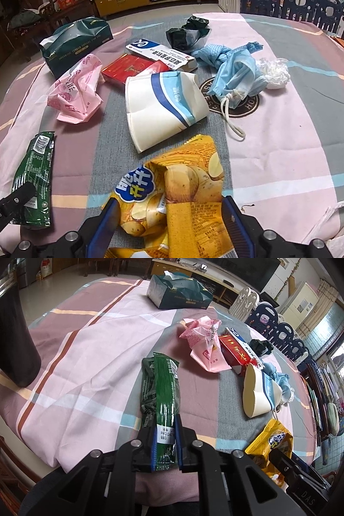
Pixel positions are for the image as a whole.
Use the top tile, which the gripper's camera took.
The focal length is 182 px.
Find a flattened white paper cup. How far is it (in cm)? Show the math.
Position in the image: (163, 107)
Edges: (127, 118), (199, 88)
Size in the image = sqrt((199 - 127)**2 + (118 - 88)**2) = 78 px
True size ~ 8.1 cm
Distance from the camera = focal length * true size / size in the image = 182 * 8.1 / 78 = 18.9 cm
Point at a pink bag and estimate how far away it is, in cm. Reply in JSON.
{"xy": [77, 92], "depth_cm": 22.2}
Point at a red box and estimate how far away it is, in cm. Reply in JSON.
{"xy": [131, 70], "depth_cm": 24.5}
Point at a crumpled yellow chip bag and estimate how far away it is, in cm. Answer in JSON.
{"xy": [177, 213], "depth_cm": 10.8}
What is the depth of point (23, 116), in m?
0.269
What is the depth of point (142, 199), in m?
0.123
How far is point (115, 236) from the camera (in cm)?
15.8
